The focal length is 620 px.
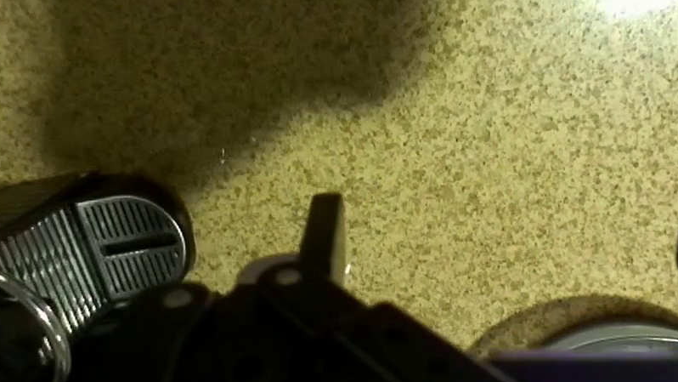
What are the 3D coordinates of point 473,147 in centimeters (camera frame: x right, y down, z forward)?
(11.0, -3.5, 49.9)

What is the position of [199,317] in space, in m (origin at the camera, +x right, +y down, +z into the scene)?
(-0.023, 0.021, 0.107)

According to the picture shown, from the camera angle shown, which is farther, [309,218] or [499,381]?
[309,218]

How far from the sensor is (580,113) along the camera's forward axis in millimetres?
474

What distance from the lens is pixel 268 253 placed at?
58.1 centimetres

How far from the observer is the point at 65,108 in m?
0.552

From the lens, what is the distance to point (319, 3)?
1.578 feet

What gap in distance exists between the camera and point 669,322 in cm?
52.2

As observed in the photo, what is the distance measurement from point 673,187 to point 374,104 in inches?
9.88

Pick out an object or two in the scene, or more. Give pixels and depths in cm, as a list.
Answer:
- bowl [628, 335]: 51.0 cm

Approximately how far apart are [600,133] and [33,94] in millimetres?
472

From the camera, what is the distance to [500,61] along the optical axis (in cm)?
47.1

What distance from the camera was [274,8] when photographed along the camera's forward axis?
19.23 inches

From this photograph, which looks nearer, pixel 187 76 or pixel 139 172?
pixel 187 76

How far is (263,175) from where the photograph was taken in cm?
54.1

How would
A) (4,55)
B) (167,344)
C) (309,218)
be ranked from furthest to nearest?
(4,55) → (309,218) → (167,344)

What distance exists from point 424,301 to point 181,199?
0.232m

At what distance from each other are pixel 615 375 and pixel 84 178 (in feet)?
1.717
